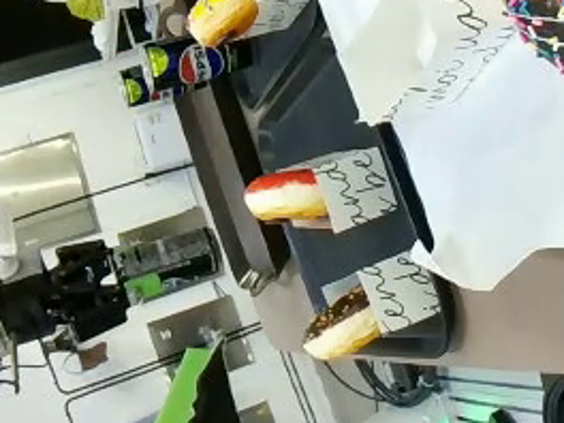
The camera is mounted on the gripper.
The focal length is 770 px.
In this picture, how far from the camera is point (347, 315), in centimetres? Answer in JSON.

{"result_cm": 59.2}

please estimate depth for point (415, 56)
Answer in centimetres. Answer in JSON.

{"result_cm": 39.3}

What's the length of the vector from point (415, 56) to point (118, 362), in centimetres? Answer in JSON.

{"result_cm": 325.4}

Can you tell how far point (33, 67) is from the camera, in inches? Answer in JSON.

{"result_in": 138.8}

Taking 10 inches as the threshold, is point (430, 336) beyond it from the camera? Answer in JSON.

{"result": true}

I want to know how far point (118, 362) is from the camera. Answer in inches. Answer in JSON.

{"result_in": 135.7}

